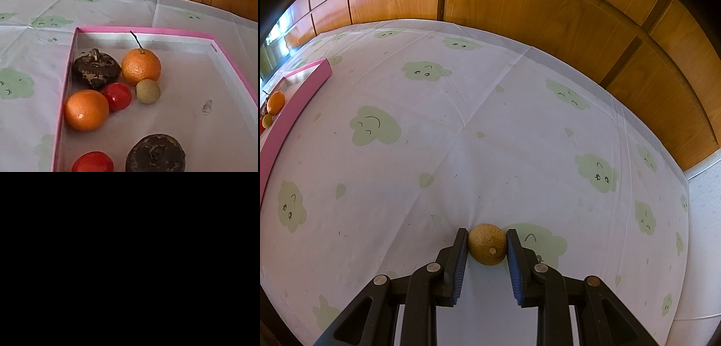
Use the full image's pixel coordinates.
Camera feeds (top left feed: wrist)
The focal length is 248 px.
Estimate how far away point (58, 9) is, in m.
0.395
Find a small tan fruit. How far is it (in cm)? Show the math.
Position in the image: (148, 91)
Edges: (145, 79), (150, 104)
Size in the image = √((150 − 145)² + (104 − 79)²) = 25 px
True size ≈ 2.3 cm
Distance from the camera = focal length × true size ÷ size in the image = 248 × 2.3 ÷ 25 = 22.8 cm
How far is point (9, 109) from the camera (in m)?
0.233
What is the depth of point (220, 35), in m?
0.361
